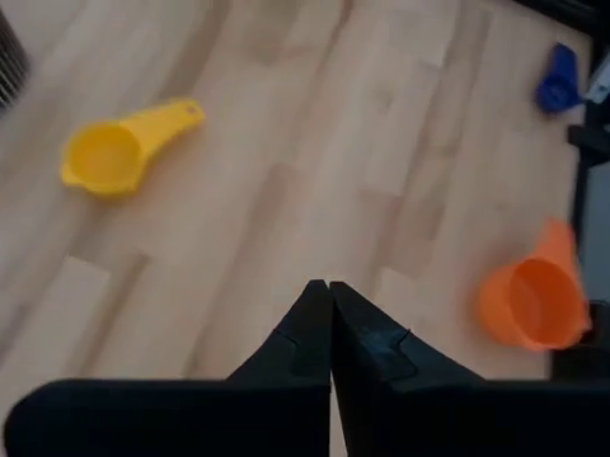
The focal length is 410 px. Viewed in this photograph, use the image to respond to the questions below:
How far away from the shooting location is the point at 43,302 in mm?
339

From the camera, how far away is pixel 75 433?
0.04m

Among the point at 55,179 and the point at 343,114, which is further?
the point at 343,114

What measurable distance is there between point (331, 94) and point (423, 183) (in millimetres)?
143

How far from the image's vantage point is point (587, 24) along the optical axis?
1.900ft

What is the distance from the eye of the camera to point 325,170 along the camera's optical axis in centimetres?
43.2

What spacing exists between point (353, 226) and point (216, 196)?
140 millimetres

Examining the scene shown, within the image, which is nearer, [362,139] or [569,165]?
[362,139]

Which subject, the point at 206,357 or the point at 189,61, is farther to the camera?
the point at 189,61

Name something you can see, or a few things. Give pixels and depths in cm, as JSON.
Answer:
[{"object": "yellow cup", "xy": [115, 151], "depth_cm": 37.2}]

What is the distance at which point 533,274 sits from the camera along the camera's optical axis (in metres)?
0.41

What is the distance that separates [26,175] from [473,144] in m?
0.47

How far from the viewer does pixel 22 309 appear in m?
0.33

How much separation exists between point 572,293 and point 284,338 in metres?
0.41

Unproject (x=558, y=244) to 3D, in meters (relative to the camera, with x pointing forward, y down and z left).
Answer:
(0.410, 0.016, -0.251)

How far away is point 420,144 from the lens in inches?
18.41

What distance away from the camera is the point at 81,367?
0.33 m

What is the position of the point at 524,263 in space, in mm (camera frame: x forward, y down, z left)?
(394, 33, -208)
